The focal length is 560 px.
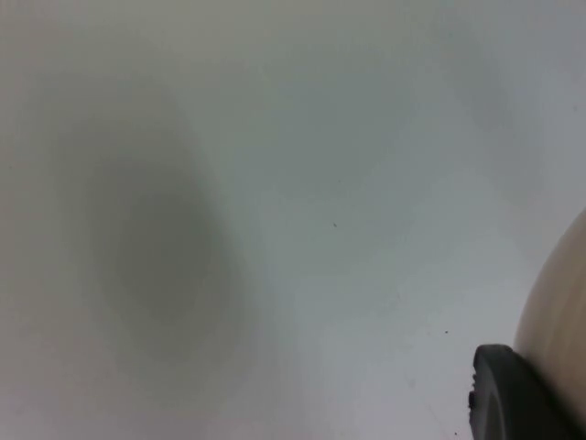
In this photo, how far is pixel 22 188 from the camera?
0.813 feet

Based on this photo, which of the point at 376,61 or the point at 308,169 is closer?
the point at 308,169

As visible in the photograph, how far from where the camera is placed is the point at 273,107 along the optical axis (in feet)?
1.10

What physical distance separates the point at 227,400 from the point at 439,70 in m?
0.30

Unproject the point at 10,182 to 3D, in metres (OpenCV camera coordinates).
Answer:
(-0.124, -0.020, 0.246)

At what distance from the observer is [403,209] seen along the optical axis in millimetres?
381

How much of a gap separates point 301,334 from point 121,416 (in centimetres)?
10.5

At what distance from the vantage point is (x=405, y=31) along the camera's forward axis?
0.42 m

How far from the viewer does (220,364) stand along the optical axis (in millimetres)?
282

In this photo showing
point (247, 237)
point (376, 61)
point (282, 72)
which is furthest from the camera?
point (376, 61)

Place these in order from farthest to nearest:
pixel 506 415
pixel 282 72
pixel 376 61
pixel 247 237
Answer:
pixel 376 61 → pixel 282 72 → pixel 247 237 → pixel 506 415

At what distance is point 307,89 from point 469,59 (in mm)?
180

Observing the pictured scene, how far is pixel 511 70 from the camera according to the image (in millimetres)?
497

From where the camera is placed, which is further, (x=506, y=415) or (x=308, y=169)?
(x=308, y=169)

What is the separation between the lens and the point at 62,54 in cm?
27.1

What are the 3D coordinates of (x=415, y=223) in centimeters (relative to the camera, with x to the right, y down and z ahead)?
(8.1, -0.5, 38.5)

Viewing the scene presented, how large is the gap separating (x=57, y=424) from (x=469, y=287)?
11.02 inches

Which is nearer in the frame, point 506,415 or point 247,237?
point 506,415

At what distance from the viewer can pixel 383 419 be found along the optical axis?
33.2 cm

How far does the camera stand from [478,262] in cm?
41.2

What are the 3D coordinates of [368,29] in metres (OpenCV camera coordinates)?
(0.051, -0.142, 0.401)

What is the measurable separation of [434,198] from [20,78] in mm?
270

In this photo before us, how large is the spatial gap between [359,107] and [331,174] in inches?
2.28
